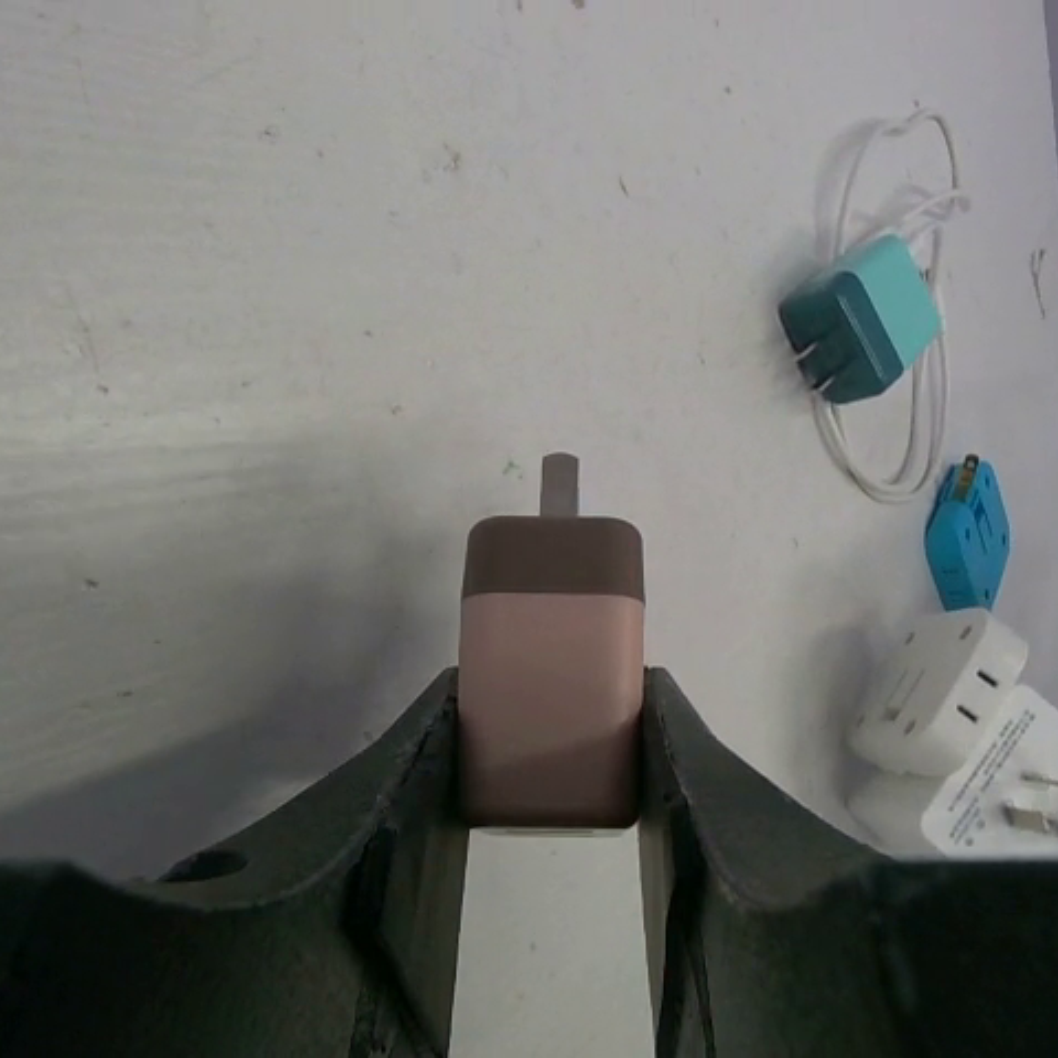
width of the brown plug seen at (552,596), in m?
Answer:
0.026
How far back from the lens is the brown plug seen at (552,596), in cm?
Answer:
12.2
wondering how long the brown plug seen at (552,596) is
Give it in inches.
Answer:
2.4
